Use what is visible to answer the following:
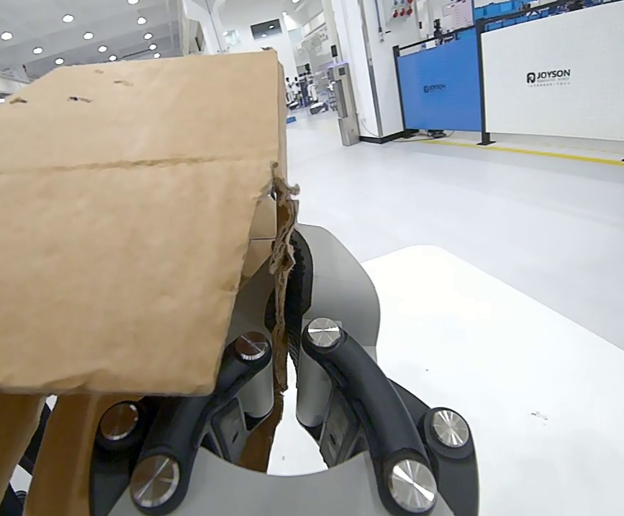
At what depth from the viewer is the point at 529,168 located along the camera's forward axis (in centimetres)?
259.7

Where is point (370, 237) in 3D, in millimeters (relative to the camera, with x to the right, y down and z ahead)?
(351, -110, 2240)

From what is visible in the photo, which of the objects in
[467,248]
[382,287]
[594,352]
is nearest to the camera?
[594,352]

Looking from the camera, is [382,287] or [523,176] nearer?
[382,287]

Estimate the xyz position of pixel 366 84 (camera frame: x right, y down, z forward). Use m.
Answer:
(0.593, -1.929, 3.923)

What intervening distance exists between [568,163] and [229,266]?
10.421 ft

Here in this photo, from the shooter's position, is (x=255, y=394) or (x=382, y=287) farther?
(x=382, y=287)

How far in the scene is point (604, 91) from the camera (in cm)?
231.7

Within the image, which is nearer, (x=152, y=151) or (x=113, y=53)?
(x=152, y=151)

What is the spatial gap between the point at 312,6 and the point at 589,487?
6215 mm

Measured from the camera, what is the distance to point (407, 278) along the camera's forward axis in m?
0.594

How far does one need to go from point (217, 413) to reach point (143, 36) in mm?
6881

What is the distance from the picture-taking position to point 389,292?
0.573m

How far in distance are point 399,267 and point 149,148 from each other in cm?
58.3

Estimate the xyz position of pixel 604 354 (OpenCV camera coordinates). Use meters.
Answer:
(0.312, 0.105, 0.373)

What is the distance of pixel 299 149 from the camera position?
5.008 meters

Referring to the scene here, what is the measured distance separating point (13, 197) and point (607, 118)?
325.7 centimetres

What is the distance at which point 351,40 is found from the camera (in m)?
3.765

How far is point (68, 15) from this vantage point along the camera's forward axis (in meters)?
4.855

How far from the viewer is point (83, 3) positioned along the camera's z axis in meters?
4.832

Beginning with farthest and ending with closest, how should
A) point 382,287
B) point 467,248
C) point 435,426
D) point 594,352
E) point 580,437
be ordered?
point 467,248
point 382,287
point 594,352
point 580,437
point 435,426

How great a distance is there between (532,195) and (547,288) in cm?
101.6

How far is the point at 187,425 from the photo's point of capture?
0.221 feet
